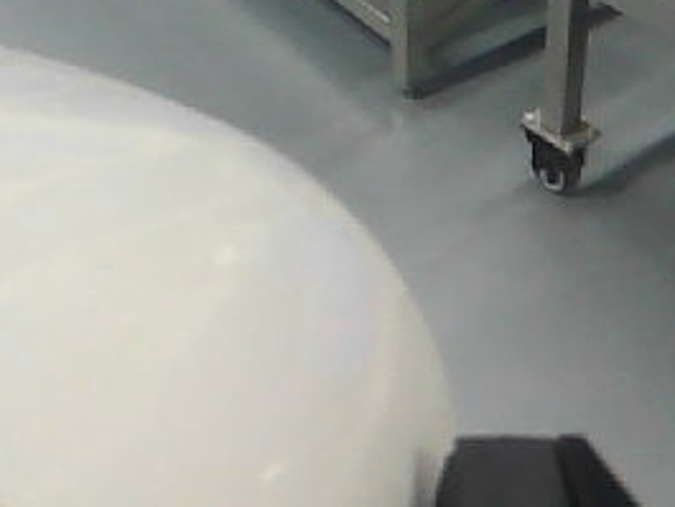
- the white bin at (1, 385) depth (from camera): 8.5 centimeters
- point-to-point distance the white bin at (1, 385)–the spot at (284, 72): 177.1 centimeters
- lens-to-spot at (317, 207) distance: 13.2 centimeters
